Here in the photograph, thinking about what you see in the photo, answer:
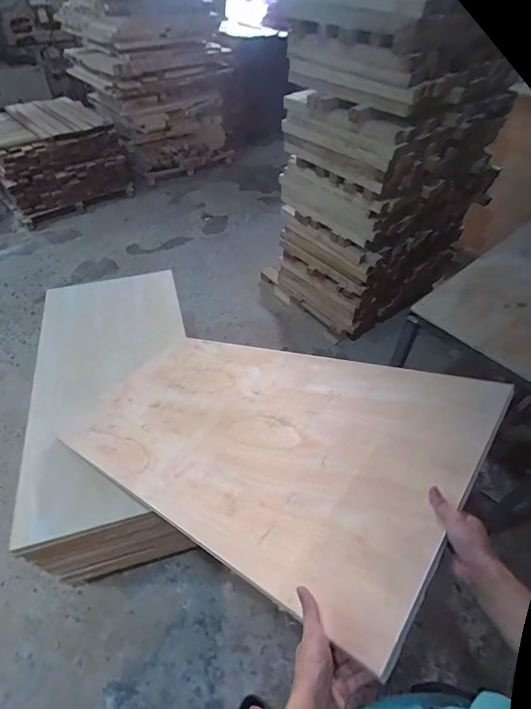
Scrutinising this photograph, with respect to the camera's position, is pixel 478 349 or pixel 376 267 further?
pixel 376 267

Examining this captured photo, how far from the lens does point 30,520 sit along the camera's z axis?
1170mm

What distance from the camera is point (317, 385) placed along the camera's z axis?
102.4 centimetres

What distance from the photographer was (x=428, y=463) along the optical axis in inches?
28.74

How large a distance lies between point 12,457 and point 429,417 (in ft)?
6.279

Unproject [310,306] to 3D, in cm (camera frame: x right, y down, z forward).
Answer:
(29.6, -31.7, 255.3)

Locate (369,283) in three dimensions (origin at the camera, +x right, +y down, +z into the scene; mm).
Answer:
(570, -387, 2140)

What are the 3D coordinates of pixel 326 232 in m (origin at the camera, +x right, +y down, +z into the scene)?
(0.329, -0.653, 2.092)

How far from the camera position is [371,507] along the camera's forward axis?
67.6 cm

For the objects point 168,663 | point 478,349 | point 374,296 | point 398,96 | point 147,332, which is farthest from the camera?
point 374,296

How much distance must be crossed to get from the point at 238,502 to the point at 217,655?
93.7 centimetres

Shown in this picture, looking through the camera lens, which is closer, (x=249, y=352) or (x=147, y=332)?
(x=249, y=352)

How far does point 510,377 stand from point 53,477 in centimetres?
143.7

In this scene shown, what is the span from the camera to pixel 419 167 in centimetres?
177.7

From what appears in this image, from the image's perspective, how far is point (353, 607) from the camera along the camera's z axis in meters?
0.554

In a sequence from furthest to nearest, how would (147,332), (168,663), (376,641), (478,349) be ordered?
(147,332) > (168,663) > (478,349) > (376,641)

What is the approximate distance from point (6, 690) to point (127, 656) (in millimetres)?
388

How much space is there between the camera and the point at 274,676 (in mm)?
1333

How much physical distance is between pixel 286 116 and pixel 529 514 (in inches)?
85.68

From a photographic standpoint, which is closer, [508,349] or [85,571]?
[508,349]

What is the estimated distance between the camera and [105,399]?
1.418m

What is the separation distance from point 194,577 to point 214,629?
0.614 feet

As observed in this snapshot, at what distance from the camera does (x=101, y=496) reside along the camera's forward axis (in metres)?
1.216
